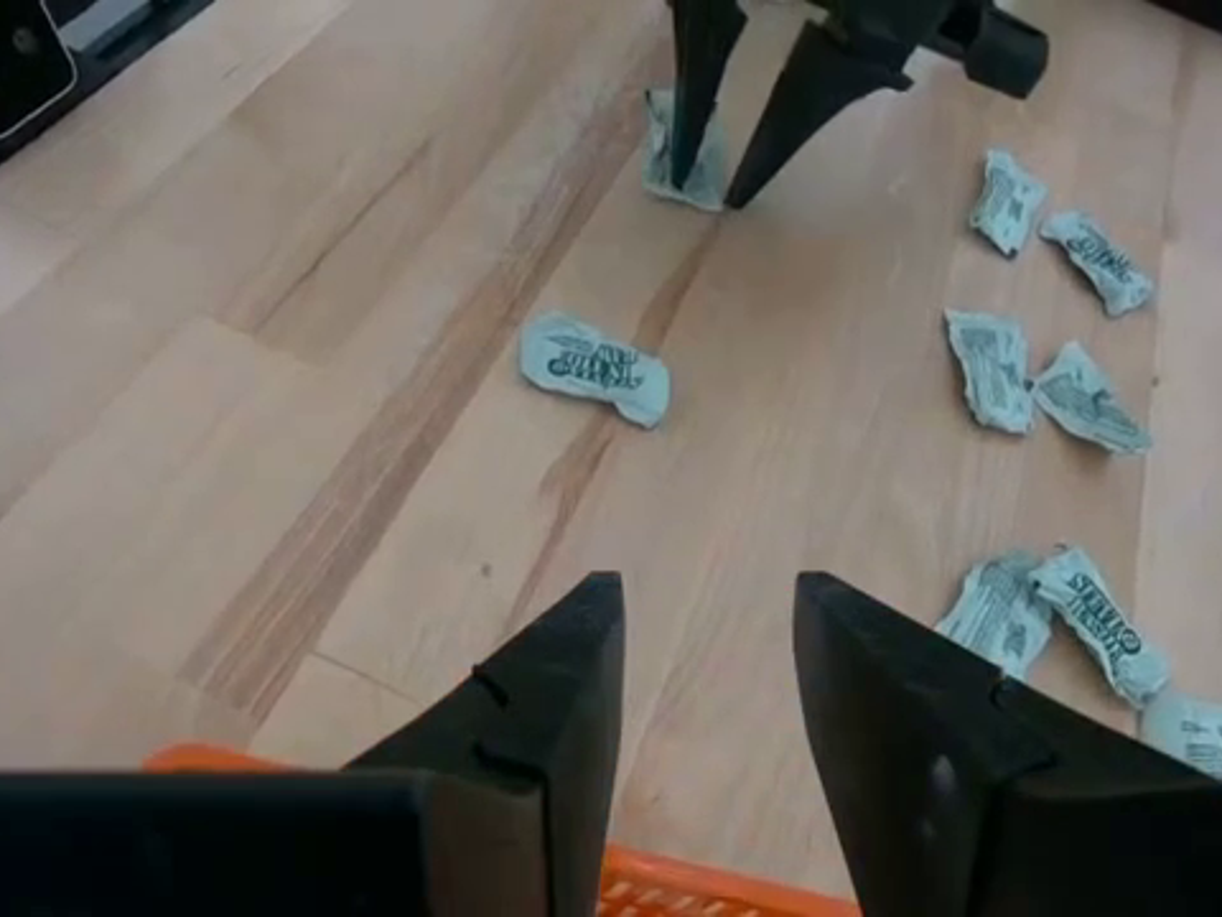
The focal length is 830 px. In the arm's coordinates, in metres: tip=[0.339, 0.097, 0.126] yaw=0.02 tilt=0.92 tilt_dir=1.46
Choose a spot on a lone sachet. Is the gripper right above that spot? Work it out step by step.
Lone sachet: pixel (599, 365)
Where the gripper would land: (581, 787)
Gap right in the picture ~ 0.001 m
Gap up in the picture ~ 0.137 m
Picture right, in the arm's axes = (cos(yaw), sin(yaw)) = (cos(0.02), sin(0.02)) = (1.000, 0.020)
Picture up, in the arm's axes = (-sin(yaw), cos(yaw)) = (-0.020, 1.000)
Move = gap right * picture right + gap up * picture up = 0.001 * (1.000, 0.020) + 0.137 * (-0.020, 1.000) = (-0.002, 0.137) m
Goal = tip + move = (0.339, 0.097) + (-0.002, 0.137) = (0.337, 0.234) m
Distance to move = sqrt((-0.002)**2 + 0.137**2) = 0.137 m
Lined up (within 0.02 m)? 0.137 >= 0.02, so no
